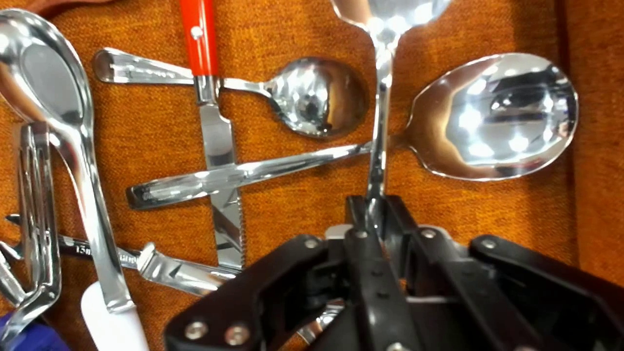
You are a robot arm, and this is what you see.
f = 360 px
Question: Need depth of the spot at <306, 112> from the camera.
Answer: 18.1 cm

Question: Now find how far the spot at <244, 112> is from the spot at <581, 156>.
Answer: 16.5 cm

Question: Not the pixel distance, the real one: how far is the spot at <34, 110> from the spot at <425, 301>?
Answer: 19.7 cm

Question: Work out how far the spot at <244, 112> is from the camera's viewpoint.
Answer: 18.6 cm

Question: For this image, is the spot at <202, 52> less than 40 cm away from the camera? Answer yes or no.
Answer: yes

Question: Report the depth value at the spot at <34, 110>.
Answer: 17.7 cm

